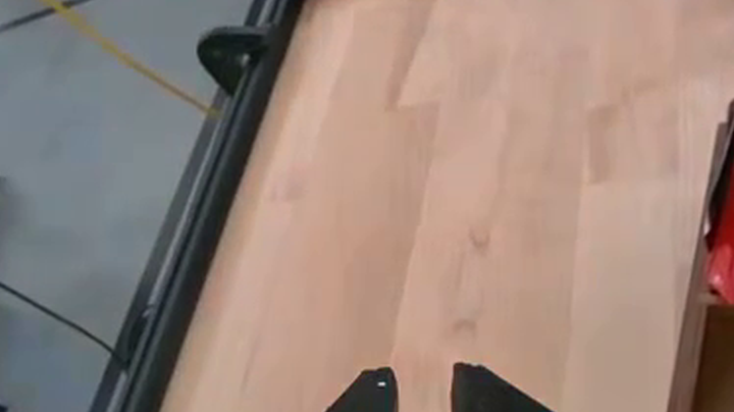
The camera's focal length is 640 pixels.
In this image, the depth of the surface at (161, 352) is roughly 0.399 metres.
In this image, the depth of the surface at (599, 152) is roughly 0.349 metres.
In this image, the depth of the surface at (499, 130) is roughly 0.390 metres.
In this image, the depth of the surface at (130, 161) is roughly 2.276 metres.
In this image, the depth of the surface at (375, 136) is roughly 0.438 metres.
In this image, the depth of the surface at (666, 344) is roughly 0.277 metres.
